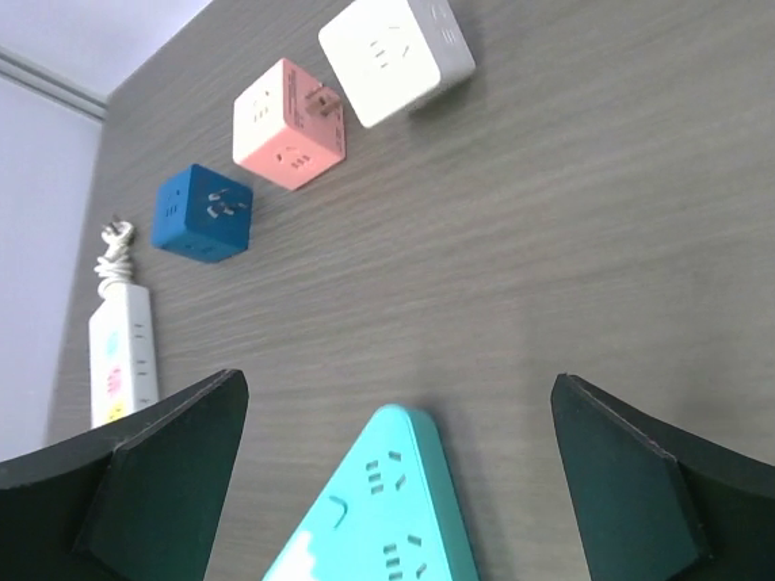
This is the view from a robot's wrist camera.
my fingertips and the white cube socket, less than 40 centimetres apart?

yep

